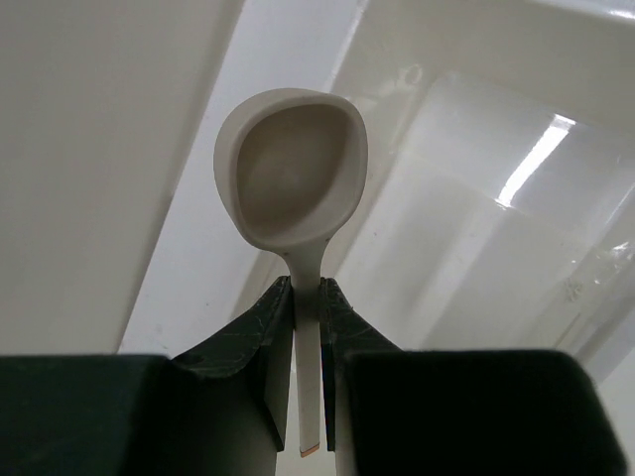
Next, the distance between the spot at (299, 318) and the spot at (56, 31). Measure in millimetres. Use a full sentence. The actual distance between the spot at (299, 318) and the spot at (56, 31) is close to 245mm.
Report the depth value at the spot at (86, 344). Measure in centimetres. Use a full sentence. From the lens, the spot at (86, 344) is about 39.5cm away.
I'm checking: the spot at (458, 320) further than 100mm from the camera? yep
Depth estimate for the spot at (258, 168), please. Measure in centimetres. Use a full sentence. The distance between the lens and the spot at (258, 168) is 11.5cm.
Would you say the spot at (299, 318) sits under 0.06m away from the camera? nope
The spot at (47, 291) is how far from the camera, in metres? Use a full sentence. In camera coordinates, the spot at (47, 291) has a depth of 0.328m.
